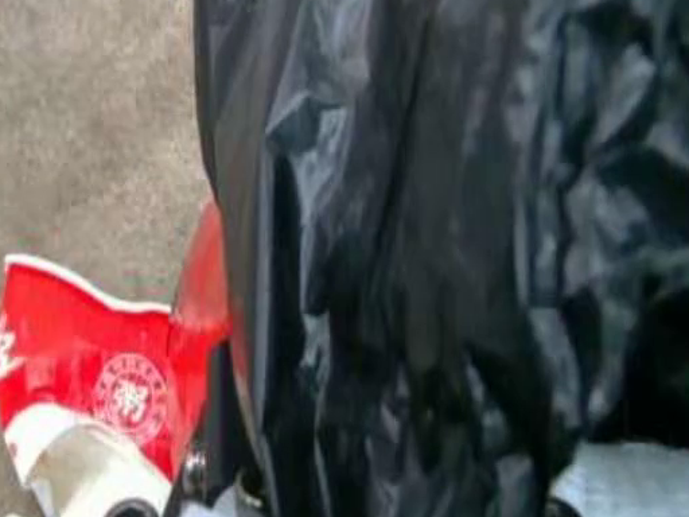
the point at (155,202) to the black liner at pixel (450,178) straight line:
0.37 m
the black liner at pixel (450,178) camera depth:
0.07 m
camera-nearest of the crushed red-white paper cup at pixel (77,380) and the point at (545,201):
the point at (545,201)
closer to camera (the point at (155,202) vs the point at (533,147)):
the point at (533,147)
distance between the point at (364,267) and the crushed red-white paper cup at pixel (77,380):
0.29 m
